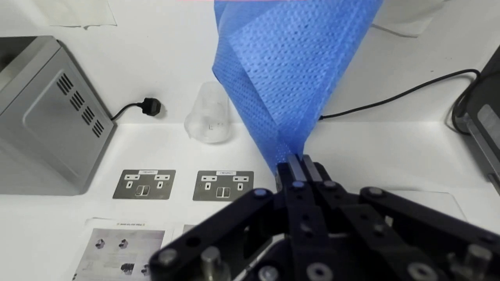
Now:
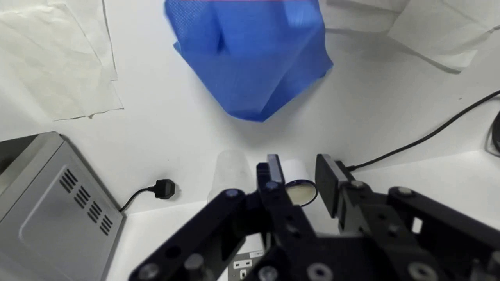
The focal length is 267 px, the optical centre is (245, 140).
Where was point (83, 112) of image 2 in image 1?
[79, 22]
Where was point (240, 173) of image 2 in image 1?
[217, 104]
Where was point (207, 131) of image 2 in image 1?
[193, 60]
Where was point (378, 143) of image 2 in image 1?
[348, 99]
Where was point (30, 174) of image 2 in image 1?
[30, 72]
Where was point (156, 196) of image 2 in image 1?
[143, 111]
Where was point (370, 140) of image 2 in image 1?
[341, 95]
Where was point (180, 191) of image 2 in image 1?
[166, 111]
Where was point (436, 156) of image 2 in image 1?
[398, 120]
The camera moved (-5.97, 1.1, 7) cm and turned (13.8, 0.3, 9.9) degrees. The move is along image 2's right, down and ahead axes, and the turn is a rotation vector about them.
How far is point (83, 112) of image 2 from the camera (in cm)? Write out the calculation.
In image 1: (79, 22)
Lens distortion: small
Corrected for the turn = (79, 22) rotated by (-13.8, -0.3, -9.9) degrees = (76, 120)
Parallax in y = 120 − 112 = 8 px, too small to triangulate
Depth by eye ≈ 52.8 cm
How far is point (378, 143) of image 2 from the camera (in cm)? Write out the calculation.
In image 1: (348, 99)
Lens distortion: small
Corrected for the turn = (348, 99) rotated by (-13.8, -0.3, -9.9) degrees = (342, 147)
Parallax in x = 342 − 378 = -36 px
Pixels from centre = 342 − 245 = 97 px
Depth = (focal length × move right − pixels from centre × move ahead) / parallax = (267 × (-5.97) − 97 × 7) / (-36) = (-1593.99 − 679) / (-36) = -2272.99 / (-36) = 63.1 cm
